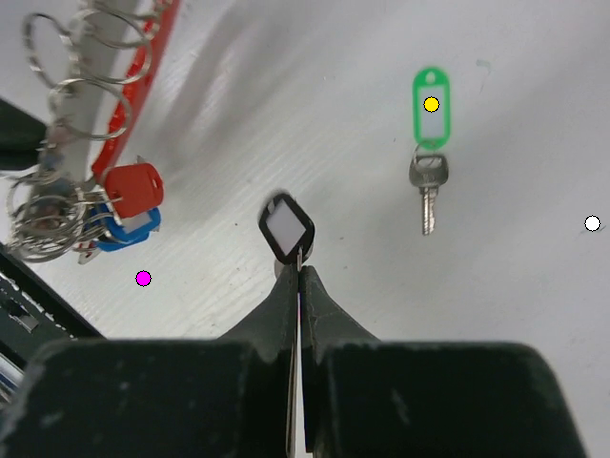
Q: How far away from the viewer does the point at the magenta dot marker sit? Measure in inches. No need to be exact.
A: About 10 inches
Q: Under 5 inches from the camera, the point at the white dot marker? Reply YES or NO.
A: NO
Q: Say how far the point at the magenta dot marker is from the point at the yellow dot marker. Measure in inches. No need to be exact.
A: About 8 inches
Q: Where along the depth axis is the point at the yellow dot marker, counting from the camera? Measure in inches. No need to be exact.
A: About 9 inches
